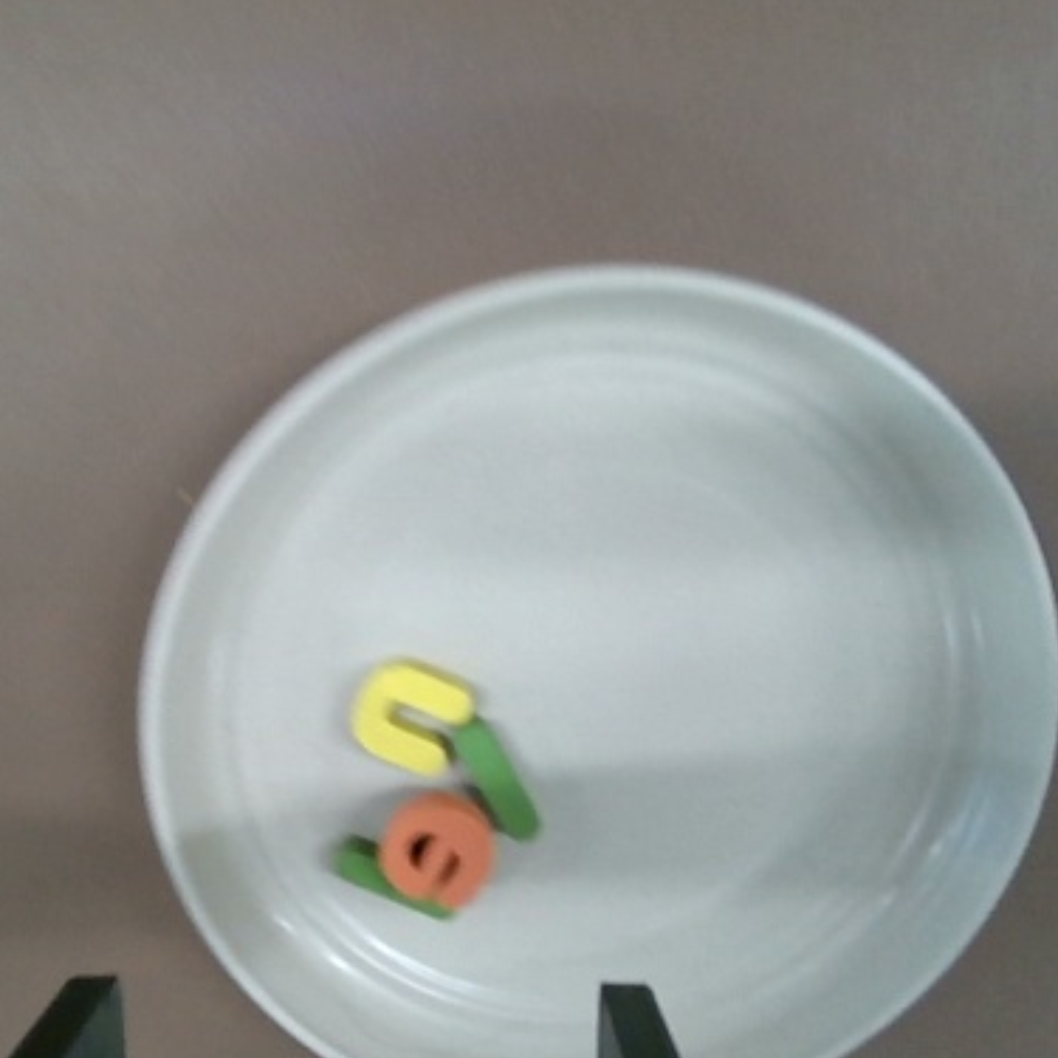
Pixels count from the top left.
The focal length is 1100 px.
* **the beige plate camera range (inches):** 9
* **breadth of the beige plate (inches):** 8
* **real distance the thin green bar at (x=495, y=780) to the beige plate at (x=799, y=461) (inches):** 4
